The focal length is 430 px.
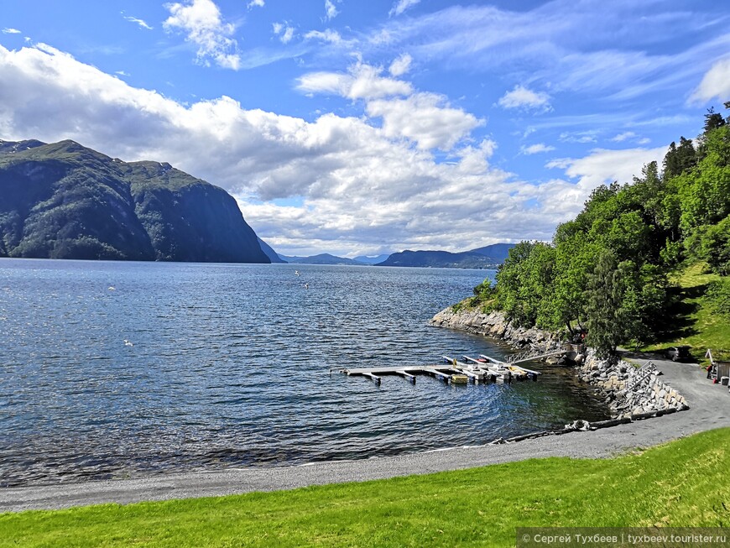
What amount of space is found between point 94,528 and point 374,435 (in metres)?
23.4

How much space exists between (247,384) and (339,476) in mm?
26737

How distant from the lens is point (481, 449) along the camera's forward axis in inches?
1310

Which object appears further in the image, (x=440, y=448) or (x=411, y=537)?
(x=440, y=448)

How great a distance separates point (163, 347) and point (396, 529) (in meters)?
61.1

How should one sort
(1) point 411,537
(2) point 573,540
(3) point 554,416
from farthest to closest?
(3) point 554,416
(1) point 411,537
(2) point 573,540

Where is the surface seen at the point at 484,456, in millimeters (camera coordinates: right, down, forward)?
(8625, 13195, 31156)

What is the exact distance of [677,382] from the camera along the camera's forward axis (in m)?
44.5

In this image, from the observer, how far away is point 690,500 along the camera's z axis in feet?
48.3

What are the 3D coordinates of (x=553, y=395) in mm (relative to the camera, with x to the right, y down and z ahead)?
(22501, 14533, 51594)

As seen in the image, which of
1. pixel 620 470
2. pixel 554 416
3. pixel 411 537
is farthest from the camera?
pixel 554 416

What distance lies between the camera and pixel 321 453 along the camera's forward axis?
114 ft

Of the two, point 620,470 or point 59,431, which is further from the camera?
point 59,431

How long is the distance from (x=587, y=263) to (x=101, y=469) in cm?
6640

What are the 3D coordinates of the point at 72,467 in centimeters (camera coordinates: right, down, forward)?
(-2063, 1361, 3047)

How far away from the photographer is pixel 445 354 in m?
75.9

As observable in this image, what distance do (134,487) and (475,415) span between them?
31411 millimetres

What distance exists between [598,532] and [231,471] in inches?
920

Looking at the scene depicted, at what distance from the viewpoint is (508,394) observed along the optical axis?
52.6 meters

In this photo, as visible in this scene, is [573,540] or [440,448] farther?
[440,448]

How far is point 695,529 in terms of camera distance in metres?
12.3

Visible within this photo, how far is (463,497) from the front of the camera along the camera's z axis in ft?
70.2

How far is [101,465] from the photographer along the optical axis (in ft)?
101
